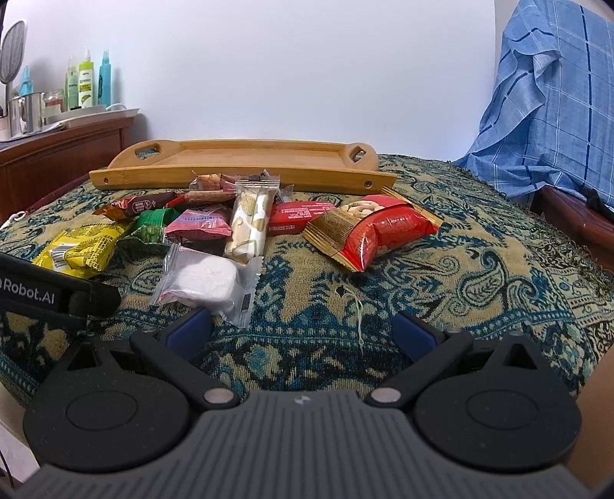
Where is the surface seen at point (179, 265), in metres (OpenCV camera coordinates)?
(-0.075, 0.012, 0.162)

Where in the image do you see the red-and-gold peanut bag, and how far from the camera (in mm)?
(374, 232), 178 mm

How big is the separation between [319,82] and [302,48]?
0.347 ft

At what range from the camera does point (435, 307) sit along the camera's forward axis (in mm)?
161

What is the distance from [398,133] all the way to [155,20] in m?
0.78

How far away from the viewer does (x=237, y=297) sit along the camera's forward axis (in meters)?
0.15

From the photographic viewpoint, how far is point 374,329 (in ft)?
0.49

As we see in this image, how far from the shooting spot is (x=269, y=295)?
161 millimetres

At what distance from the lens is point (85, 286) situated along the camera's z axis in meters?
0.09

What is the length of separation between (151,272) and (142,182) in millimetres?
183

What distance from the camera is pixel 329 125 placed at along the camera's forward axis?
70.5 centimetres

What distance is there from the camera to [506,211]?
1.085ft

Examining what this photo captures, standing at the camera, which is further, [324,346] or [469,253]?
[469,253]

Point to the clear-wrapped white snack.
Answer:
(205, 280)

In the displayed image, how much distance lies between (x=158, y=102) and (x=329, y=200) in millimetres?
691

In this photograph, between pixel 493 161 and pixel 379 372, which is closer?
pixel 379 372

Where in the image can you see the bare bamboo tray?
[245, 175]

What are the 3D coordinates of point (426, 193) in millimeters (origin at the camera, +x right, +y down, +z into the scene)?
(157, -66, 339)

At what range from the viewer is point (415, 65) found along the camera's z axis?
24.20 inches

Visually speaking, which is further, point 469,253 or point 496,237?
point 496,237
